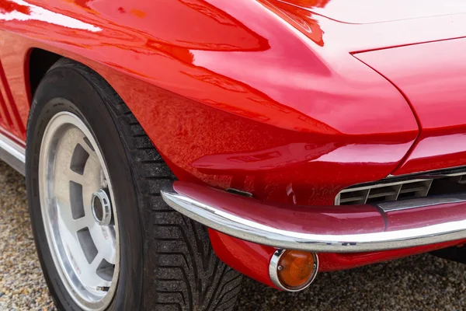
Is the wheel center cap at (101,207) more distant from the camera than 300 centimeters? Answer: no
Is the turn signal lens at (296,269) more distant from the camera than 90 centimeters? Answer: yes
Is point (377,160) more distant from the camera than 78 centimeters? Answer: yes
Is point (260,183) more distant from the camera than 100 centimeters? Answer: yes
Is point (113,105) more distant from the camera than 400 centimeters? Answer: no
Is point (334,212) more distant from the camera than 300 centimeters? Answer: no
